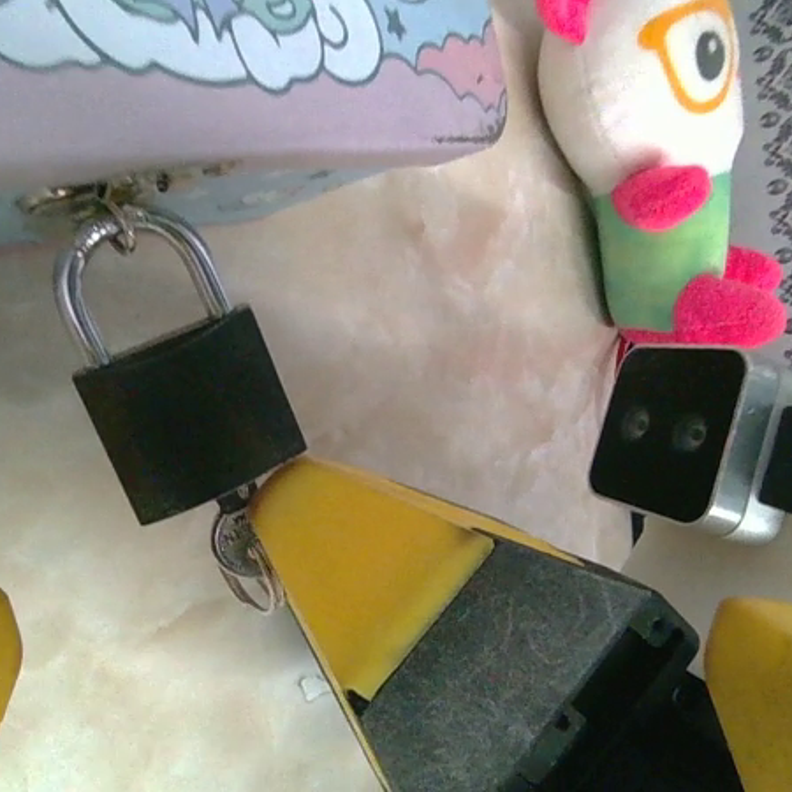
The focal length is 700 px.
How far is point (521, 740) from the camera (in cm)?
10.9
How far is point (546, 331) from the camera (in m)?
0.320
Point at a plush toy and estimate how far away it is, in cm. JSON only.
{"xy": [639, 51], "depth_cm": 28.1}
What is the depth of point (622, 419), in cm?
17.8
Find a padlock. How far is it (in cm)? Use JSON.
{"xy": [189, 412], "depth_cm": 11.3}
